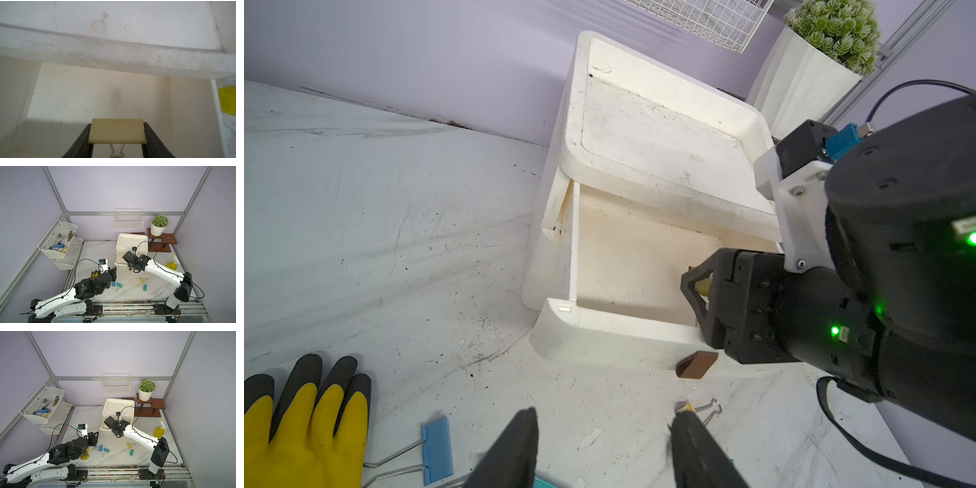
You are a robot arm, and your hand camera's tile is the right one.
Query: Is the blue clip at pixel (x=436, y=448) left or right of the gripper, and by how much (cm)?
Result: 17.5 centimeters left, approximately.
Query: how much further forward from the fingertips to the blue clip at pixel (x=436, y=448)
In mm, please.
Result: Around 123 millimeters to go.
